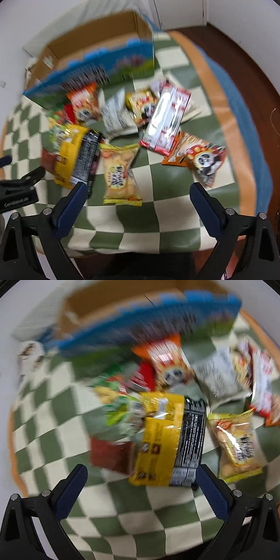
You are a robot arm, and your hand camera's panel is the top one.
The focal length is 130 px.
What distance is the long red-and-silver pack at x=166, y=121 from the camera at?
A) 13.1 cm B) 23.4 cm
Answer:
B
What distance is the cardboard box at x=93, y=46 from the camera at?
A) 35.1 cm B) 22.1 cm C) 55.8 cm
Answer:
A
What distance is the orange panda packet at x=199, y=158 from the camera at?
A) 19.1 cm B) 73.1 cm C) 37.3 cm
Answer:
A
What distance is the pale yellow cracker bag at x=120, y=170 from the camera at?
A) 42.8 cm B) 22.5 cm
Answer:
B
